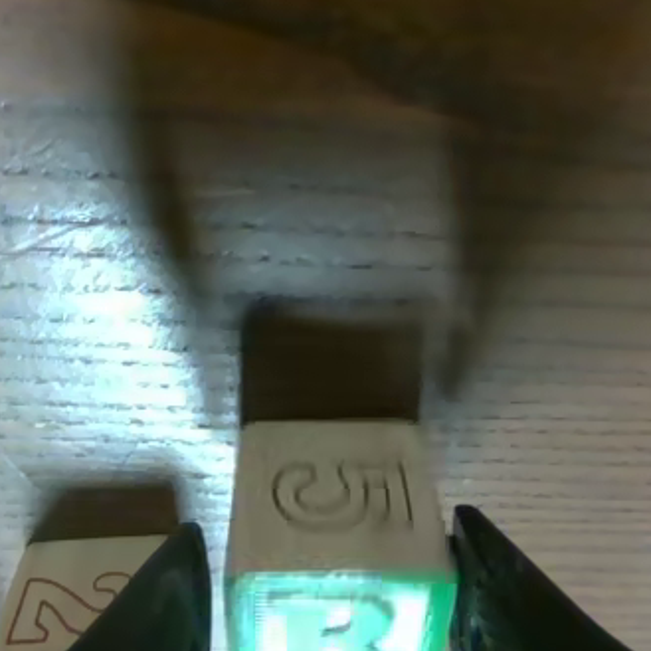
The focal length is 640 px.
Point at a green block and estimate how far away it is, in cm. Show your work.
Position in the image: (339, 632)
Edge pixels: (230, 633), (446, 633)
Size in the image = 446 - 230 = 216 px
Physical size ~ 2.8 cm
Depth = focal length * physical size / size in the image = 640 * 2.8 / 216 = 8.3 cm
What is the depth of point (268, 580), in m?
0.08
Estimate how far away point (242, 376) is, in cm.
10.2
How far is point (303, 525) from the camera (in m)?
0.09
